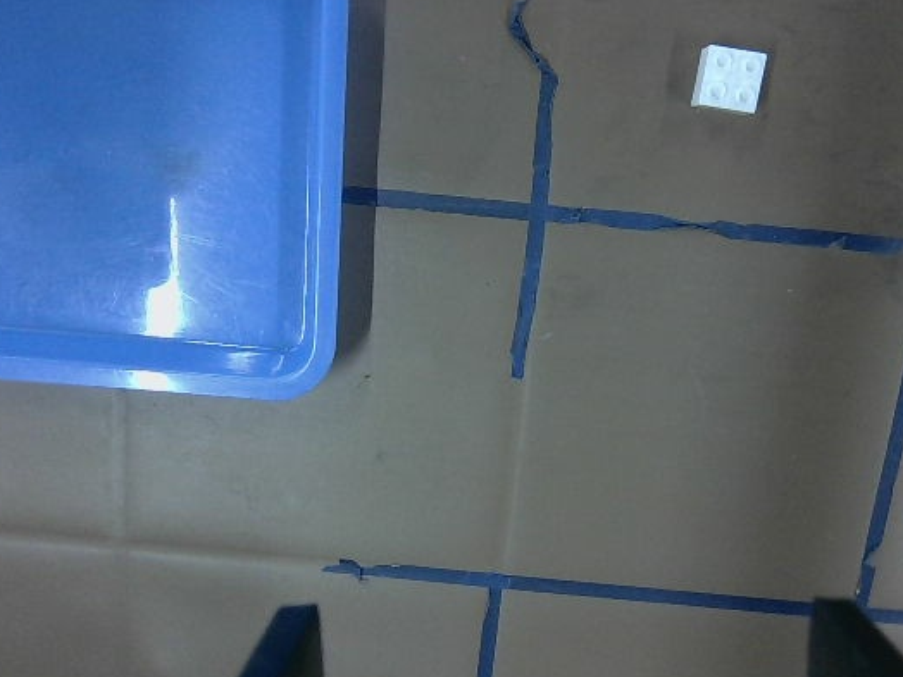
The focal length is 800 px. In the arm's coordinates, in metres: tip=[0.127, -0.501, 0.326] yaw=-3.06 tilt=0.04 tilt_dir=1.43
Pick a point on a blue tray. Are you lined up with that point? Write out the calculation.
Blue tray: at (147, 71)
Going straight down, the gripper lands at: (527, 343)
Offset right in the picture: about -0.214 m
Offset up in the picture: about 0.165 m
Picture right, in the arm's axes = (cos(yaw), sin(yaw)) = (cos(-3.06), sin(-3.06)) = (-0.997, -0.082)
Picture up, in the arm's axes = (-sin(yaw), cos(yaw)) = (0.082, -0.997)
Move = offset right * picture right + offset up * picture up = -0.214 * (-0.997, -0.082) + 0.165 * (0.082, -0.997) = (0.227, -0.147) m
New position = tip + move = (0.127, -0.501) + (0.227, -0.147) = (0.354, -0.648) m
Distance to move = sqrt(0.227^2 + (-0.147)^2) = 0.270 m
Lined up (within 0.02 m)? 0.270 >= 0.02, so no
